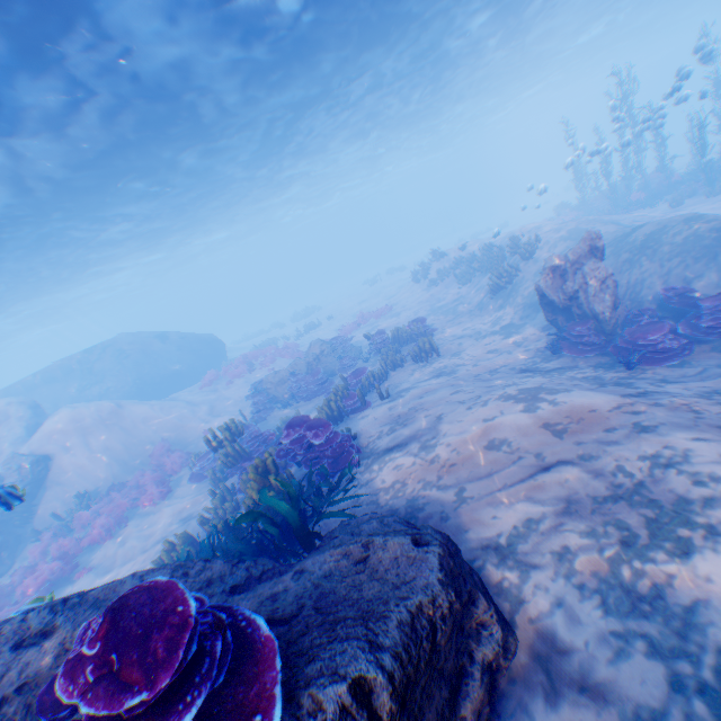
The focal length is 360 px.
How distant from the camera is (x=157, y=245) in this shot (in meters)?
33.8

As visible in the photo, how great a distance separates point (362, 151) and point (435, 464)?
36235mm

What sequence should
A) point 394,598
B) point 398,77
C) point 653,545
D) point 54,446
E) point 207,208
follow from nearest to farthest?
point 394,598, point 653,545, point 54,446, point 398,77, point 207,208

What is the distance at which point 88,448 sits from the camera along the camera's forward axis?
53.6ft

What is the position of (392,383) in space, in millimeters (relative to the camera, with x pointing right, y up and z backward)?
(1218, -876, -13672)

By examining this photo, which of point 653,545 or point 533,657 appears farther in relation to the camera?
point 653,545

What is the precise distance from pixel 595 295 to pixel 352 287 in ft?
143

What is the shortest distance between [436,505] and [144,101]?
53.4 ft

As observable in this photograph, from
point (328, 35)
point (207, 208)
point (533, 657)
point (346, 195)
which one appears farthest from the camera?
point (346, 195)

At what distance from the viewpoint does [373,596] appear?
296 centimetres

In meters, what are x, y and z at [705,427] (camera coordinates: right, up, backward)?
(4.37, -0.85, -4.57)

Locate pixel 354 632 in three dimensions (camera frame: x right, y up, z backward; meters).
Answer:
(-0.04, -1.91, -2.54)

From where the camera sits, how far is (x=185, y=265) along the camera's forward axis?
53281 millimetres

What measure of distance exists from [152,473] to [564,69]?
182 ft

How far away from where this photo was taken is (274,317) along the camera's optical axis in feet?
202

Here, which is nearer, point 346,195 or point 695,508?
point 695,508

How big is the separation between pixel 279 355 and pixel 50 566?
49.0 ft

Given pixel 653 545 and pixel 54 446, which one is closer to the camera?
pixel 653 545

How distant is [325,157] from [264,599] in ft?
111

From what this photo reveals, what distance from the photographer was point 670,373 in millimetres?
7695

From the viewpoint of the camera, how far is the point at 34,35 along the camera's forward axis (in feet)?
28.3

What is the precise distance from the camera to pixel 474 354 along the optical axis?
516 inches

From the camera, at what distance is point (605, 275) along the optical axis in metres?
9.22
